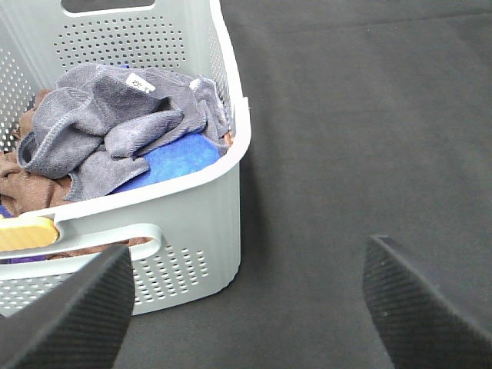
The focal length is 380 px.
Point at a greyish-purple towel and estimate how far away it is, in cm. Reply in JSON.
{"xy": [116, 127], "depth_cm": 40.4}
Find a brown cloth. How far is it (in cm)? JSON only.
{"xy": [19, 181], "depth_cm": 37.3}
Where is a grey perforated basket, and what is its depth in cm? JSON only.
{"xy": [208, 200], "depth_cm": 24.3}
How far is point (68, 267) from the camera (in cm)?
25.9
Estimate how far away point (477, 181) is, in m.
0.45
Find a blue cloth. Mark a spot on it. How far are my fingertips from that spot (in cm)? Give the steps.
Where the fingertips would meet: pixel (244, 267), depth ~ 12.1 cm
Blue cloth: pixel (181, 161), depth ~ 39.9 cm
Forward = object depth - fingertip depth = 39.9 - 12.1 = 27.8 cm
Right of the fingertips ~ -6.7 cm
Down from the fingertips ~ -3.8 cm
Total distance = sqrt(forward**2 + right**2 + down**2) = sqrt(27.8**2 + (-6.7)**2 + (-3.8)**2) = 28.8 cm
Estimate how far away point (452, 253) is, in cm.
39.3
